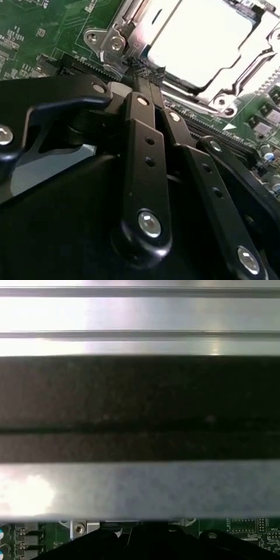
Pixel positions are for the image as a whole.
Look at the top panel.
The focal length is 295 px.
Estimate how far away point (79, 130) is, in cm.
10.8
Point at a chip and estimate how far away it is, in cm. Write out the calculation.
Position in the image: (201, 36)
Edge pixels: (177, 77), (226, 4)
Size in pixels = sqrt((226 - 177)^2 + (77 - 4)^2) = 88 px
True size ≈ 4.4 cm
Distance = focal length * true size / size in pixels = 295 * 4.4 / 88 = 14.8 cm
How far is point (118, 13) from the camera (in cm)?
14.6
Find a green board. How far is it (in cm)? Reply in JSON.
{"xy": [53, 7], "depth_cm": 15.0}
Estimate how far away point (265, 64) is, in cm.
15.6
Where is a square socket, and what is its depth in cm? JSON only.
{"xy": [126, 14], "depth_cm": 14.4}
